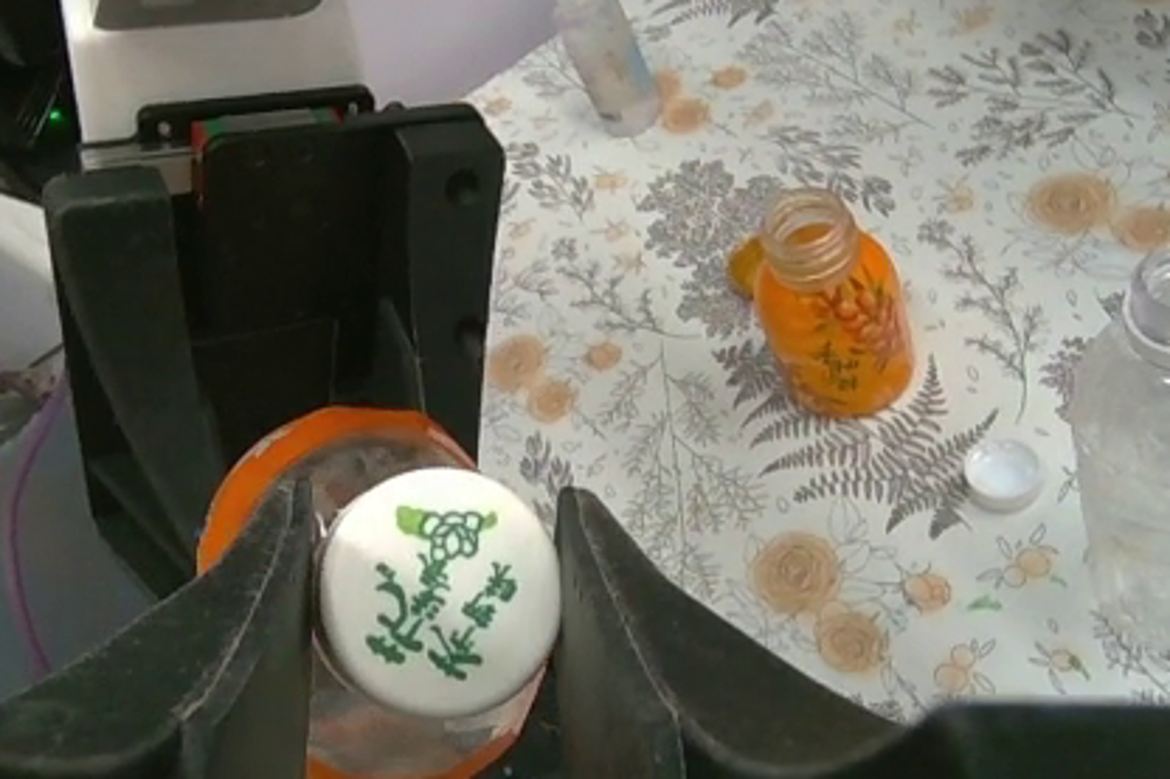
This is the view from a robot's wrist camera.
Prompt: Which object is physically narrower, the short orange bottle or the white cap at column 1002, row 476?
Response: the white cap

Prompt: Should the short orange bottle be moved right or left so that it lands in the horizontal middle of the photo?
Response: left

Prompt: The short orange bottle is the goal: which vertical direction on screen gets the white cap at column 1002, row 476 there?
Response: up

